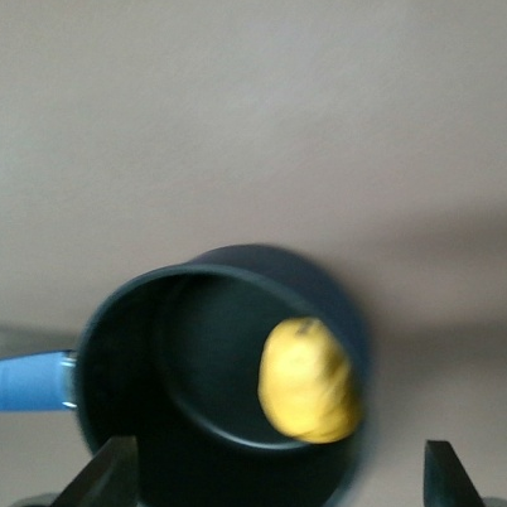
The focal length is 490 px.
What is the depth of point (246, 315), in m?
0.334
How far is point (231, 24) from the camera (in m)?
0.294
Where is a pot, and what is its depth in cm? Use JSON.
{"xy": [183, 397], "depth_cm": 35.0}
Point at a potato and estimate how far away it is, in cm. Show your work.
Location: (308, 381)
Endpoints: (290, 318), (319, 443)
Span in pixels = √((319 − 290)² + (443 − 318)²) = 128 px
Actual span ≈ 7.7 cm
Distance = focal length × actual span ÷ span in pixels = 490 × 7.7 ÷ 128 = 29.5 cm
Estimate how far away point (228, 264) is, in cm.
27.6
